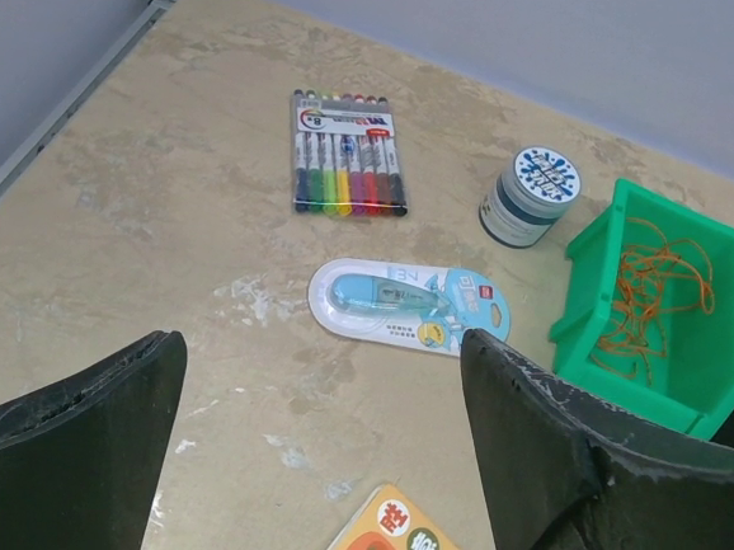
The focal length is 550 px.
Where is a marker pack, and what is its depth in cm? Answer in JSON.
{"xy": [347, 163], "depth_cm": 49.8}
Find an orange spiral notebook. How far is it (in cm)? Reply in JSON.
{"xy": [387, 525], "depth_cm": 35.3}
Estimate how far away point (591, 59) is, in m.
0.561
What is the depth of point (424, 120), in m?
0.562
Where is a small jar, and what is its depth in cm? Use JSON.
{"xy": [533, 193], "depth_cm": 44.3}
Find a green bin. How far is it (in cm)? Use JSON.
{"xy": [706, 371], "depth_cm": 41.4}
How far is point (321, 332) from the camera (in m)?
0.422
